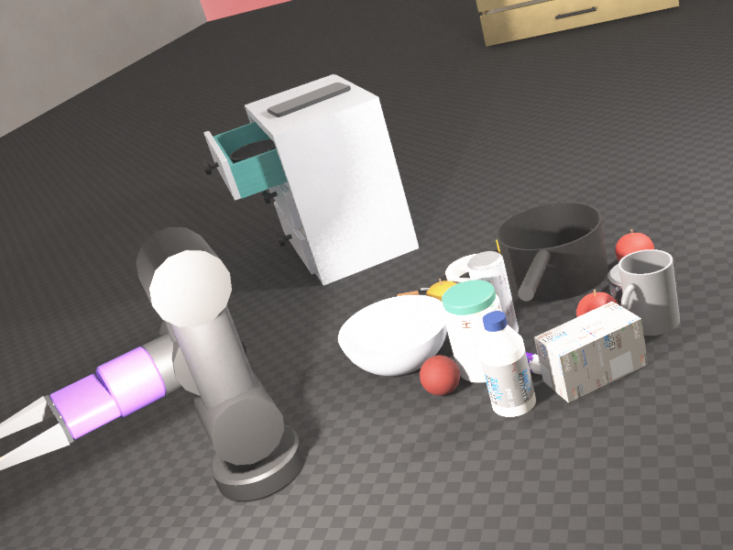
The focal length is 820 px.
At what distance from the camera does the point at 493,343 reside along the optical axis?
41.22 inches

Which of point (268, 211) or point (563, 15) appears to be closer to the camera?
point (268, 211)

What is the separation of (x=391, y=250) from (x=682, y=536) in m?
0.871

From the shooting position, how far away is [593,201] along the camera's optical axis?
1.596 m

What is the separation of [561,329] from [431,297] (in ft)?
0.827

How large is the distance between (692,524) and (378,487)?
1.214ft

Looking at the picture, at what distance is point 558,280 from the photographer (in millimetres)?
1291

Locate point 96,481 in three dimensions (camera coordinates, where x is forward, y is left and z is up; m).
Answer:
(1.213, 0.398, -0.305)

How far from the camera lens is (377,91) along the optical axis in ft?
9.273

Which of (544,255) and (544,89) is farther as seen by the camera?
(544,89)

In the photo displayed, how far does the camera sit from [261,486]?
106.5cm

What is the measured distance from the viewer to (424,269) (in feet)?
5.036

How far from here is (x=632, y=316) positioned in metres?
1.080

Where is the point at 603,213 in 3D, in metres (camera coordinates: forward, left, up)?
(1.539, -0.443, 0.116)

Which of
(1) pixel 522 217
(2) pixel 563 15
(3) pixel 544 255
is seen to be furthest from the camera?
(2) pixel 563 15

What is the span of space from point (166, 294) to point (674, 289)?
27.04 inches

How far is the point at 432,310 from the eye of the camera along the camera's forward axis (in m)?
1.295
